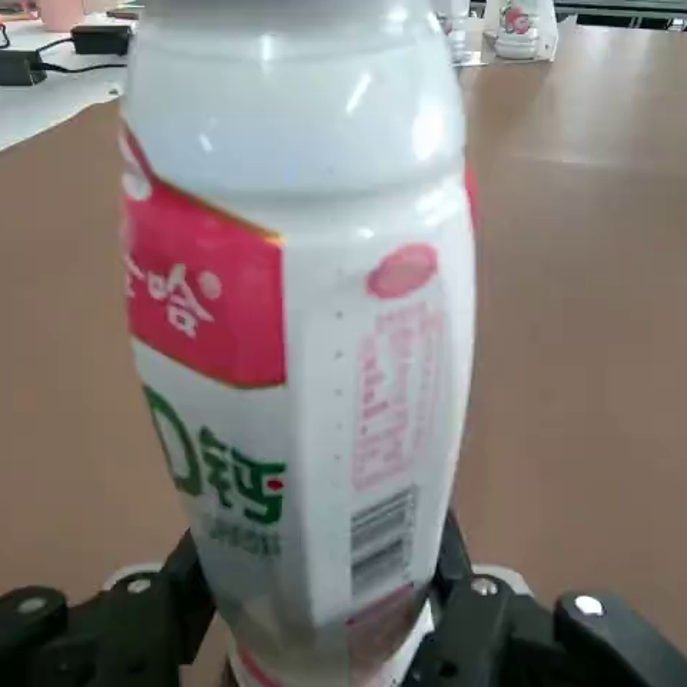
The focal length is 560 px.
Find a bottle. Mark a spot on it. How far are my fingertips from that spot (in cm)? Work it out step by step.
Where the fingertips would meet: at (329, 531), depth ≈ 15.6 cm
Bottle: at (296, 235), depth ≈ 6.3 cm
Ahead = object depth − fingertip depth = 6.3 − 15.6 = -9.3 cm
Right of the fingertips ≈ 0.1 cm
Down from the fingertips ≈ -6.4 cm
Total distance = √(ahead² + right² + down²) = √((-9.3)² + 0.1² + (-6.4)²) = 11.3 cm
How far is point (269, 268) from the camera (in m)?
0.06
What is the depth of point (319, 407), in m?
0.07
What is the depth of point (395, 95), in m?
0.06
